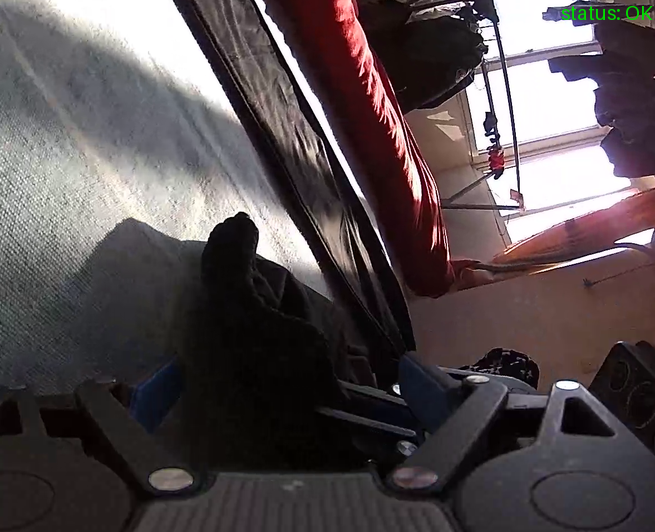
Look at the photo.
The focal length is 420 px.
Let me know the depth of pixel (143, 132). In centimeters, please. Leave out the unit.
18.4
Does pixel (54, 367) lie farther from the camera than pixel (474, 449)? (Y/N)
Y.
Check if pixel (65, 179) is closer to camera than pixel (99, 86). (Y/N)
Y.
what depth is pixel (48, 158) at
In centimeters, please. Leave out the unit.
12.1
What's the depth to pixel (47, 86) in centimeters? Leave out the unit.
12.4
